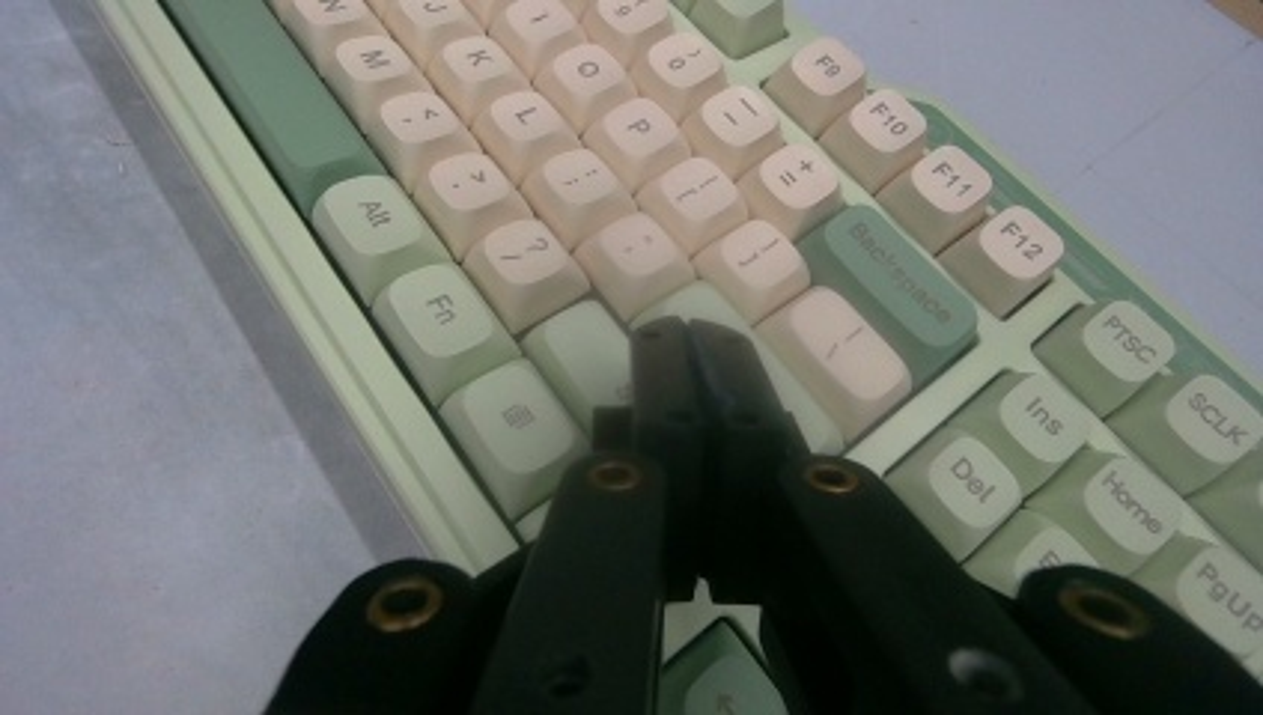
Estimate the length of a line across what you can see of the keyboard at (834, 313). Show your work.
True span ~ 20.4 cm
Edge pixels: (237, 233), (1241, 369)
Apparent span = sqrt((1241 - 237)**2 + (369 - 233)**2) = 1013 px
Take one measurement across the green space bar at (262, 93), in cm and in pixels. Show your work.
True span ~ 1.8 cm
Edge pixels: (233, 113), (308, 63)
Apparent span = sqrt((308 - 233)**2 + (113 - 63)**2) = 90 px
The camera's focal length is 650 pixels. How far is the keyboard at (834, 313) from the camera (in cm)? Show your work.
Distance from the camera = focal length * true span / apparent span = 650 * 20.4 / 1013 = 13.1 cm
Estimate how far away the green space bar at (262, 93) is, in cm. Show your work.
Distance from the camera = focal length * true span / apparent span = 650 * 1.8 / 90 = 13.0 cm
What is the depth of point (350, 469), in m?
0.123
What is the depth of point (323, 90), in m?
0.130
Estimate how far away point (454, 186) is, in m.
0.121
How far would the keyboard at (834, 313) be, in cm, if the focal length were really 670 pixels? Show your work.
Distance from the camera = focal length * true span / apparent span = 670 * 20.4 / 1013 = 13.5 cm
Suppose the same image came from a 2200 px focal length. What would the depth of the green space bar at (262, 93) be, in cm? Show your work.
Distance from the camera = focal length * true span / apparent span = 2200 * 1.8 / 90 = 44.0 cm
